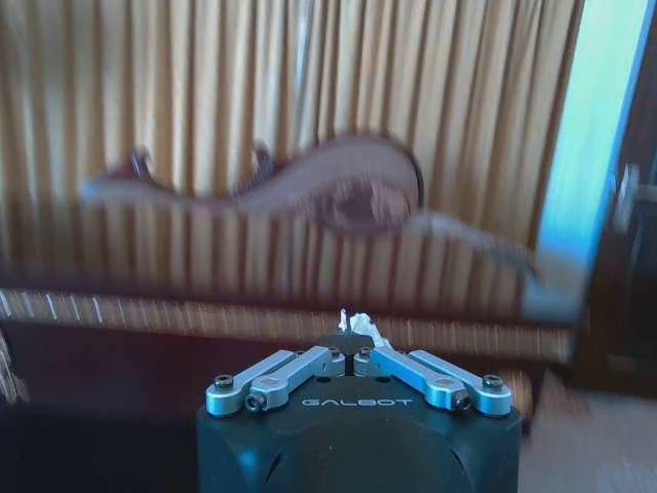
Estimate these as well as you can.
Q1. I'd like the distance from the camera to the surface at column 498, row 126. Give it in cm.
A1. Approx. 247.8 cm

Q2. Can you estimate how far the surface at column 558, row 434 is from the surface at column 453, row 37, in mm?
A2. Approx. 2145 mm

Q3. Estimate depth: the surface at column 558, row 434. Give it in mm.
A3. Approx. 1474 mm

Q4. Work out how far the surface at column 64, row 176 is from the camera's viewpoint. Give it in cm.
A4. Approx. 244.6 cm

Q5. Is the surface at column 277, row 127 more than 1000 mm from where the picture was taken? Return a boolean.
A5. True

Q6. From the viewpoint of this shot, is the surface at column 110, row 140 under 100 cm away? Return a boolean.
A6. False

